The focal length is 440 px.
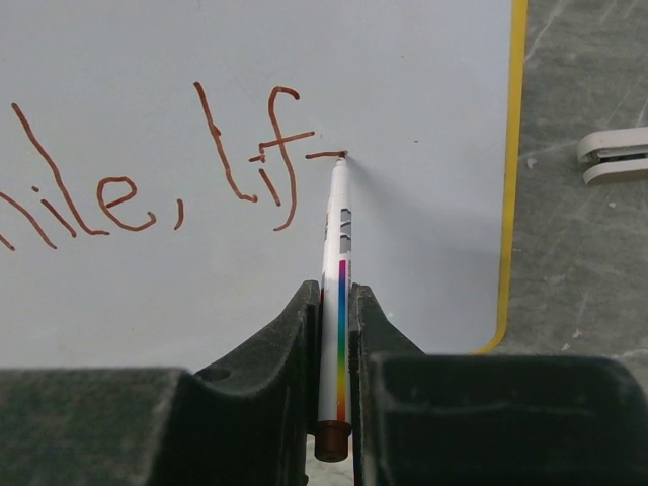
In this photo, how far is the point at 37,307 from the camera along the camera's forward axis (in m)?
0.25

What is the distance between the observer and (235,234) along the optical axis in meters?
0.23

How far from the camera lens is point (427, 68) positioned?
184 mm

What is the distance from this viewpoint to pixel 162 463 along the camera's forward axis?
37 mm

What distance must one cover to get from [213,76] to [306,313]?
115mm

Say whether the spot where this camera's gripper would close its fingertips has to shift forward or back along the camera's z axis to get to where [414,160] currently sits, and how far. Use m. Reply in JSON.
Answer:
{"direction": "forward", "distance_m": 0.060}

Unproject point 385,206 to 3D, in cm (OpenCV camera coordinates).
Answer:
(3.2, -1.9, 22.3)

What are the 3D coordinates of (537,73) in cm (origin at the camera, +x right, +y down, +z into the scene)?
(19.8, -15.8, 39.1)

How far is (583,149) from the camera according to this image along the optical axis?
1.150ft

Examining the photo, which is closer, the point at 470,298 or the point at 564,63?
the point at 470,298

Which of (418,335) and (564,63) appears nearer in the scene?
(418,335)

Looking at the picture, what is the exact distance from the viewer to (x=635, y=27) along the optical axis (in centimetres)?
39.6

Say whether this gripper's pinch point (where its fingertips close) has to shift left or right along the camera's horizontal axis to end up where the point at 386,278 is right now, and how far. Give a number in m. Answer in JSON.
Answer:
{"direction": "right", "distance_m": 0.031}

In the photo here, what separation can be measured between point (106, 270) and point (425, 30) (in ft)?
0.63

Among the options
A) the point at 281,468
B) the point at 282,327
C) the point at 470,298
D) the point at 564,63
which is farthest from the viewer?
the point at 564,63

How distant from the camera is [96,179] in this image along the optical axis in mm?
206

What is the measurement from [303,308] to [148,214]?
0.13 m

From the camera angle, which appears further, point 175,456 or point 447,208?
point 447,208

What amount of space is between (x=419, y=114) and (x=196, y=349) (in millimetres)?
191

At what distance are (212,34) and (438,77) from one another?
0.09 meters

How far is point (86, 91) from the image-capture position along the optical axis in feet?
0.60

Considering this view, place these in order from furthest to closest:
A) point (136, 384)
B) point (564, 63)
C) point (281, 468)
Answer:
point (564, 63), point (281, 468), point (136, 384)

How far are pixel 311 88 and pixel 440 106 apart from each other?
0.06 metres

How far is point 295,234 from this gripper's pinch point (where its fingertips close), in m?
0.09

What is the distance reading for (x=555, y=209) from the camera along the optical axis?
356 millimetres

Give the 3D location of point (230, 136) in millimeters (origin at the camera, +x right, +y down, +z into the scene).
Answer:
(-41, -47, 197)

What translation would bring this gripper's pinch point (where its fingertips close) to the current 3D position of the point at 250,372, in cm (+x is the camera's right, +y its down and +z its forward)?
(-1.9, 0.5, -7.0)
